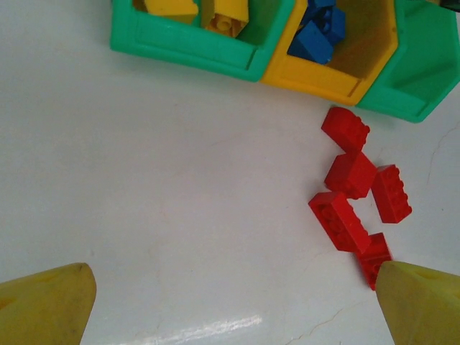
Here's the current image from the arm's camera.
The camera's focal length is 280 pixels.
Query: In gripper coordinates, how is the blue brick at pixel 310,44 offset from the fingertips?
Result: right: 7.4 cm, then up: 6.5 cm, then forward: 22.8 cm
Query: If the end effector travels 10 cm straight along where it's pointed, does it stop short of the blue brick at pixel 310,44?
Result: yes
